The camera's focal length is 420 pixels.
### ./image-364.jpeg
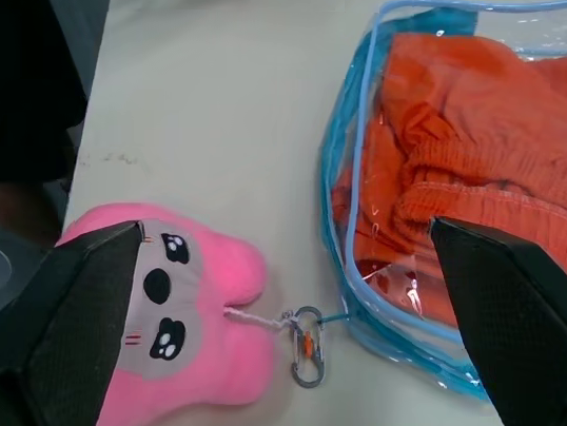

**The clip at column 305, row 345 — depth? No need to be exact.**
19 cm

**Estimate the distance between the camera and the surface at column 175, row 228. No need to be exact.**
18 cm

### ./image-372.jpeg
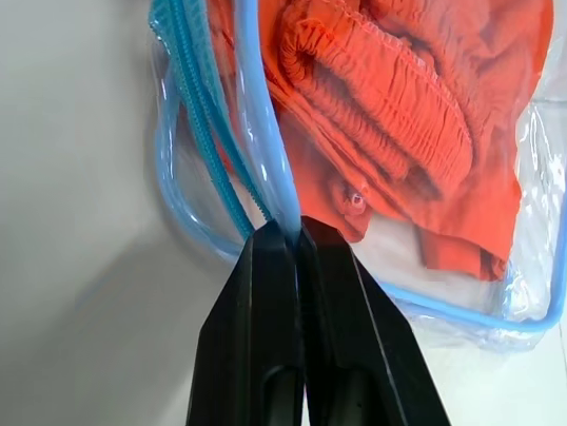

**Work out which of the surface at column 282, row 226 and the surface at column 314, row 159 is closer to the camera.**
the surface at column 282, row 226

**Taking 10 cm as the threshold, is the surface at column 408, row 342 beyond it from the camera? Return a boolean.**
false

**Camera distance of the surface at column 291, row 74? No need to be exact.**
10 cm

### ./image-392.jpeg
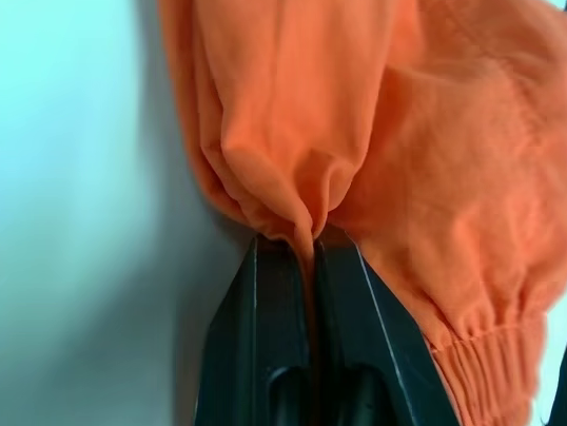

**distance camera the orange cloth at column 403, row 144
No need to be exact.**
9 cm

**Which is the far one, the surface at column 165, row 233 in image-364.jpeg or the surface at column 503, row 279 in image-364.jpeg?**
the surface at column 165, row 233 in image-364.jpeg

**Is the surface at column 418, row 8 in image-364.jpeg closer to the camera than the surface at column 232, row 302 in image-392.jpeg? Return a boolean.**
false

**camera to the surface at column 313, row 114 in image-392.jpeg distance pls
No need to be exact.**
9 cm

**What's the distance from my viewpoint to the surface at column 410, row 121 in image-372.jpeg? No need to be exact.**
12 cm

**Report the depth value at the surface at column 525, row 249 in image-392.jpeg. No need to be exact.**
11 cm

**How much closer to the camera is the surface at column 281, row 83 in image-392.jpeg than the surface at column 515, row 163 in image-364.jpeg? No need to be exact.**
12 cm

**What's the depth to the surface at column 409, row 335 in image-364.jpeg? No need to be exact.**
17 cm

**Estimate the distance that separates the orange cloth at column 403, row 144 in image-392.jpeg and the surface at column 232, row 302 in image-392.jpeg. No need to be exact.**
5 cm

